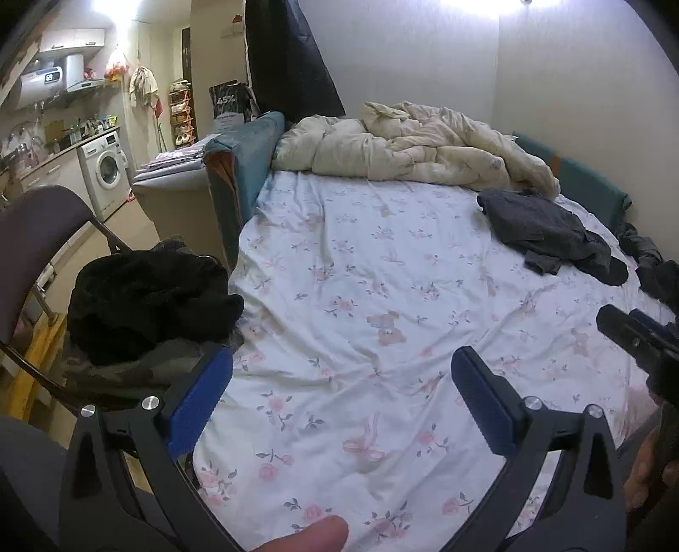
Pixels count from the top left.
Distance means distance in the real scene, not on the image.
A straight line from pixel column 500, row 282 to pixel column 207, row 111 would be 167.1 cm long.
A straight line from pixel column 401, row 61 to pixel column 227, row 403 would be 185.1 cm long.
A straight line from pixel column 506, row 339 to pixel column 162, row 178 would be 94.3 cm long.
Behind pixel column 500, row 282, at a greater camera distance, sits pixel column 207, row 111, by 73.9 cm.
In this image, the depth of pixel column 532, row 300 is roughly 41.0 cm.
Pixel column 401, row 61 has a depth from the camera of 121.5 cm.
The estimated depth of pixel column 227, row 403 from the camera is 25.6 cm.
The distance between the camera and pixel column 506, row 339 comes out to 34.8 cm.
